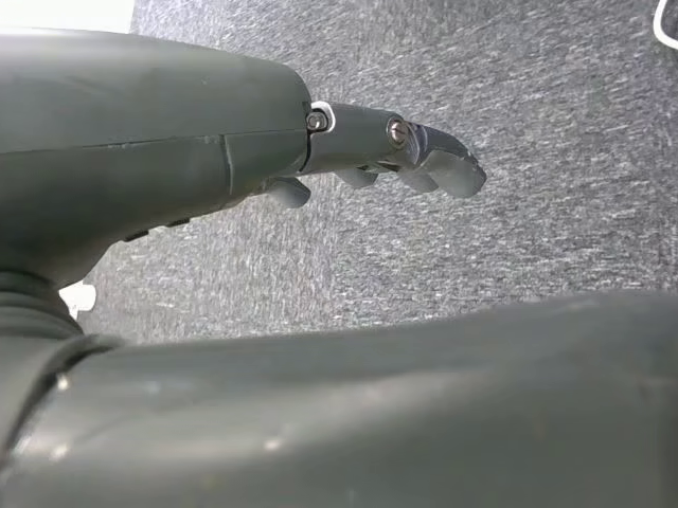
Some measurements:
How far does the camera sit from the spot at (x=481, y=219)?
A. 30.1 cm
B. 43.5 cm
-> B.
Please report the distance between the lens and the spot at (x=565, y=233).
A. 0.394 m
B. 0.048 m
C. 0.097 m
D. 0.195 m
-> A.
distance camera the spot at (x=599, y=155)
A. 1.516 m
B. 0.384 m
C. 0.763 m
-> B.
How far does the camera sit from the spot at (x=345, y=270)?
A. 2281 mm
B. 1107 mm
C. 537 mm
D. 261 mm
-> C.
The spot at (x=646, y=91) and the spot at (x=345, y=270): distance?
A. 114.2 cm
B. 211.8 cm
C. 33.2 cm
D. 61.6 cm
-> C.
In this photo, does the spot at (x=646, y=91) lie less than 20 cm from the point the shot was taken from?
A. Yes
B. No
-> B.
